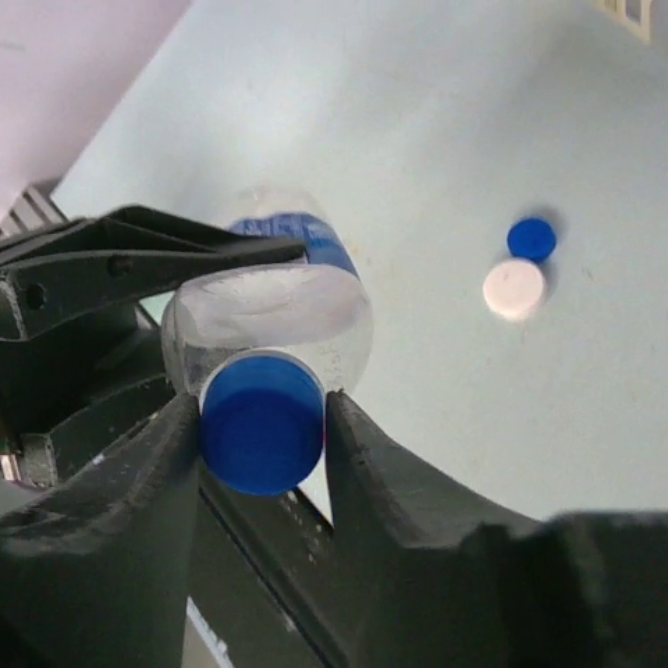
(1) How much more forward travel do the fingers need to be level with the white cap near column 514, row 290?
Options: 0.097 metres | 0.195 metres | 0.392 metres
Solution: 0.195 metres
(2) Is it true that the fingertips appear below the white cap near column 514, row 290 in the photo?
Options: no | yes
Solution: yes
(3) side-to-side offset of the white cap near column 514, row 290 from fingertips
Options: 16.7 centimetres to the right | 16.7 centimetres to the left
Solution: 16.7 centimetres to the right
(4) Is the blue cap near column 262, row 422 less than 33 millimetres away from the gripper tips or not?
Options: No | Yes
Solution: Yes
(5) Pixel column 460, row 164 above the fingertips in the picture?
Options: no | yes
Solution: yes
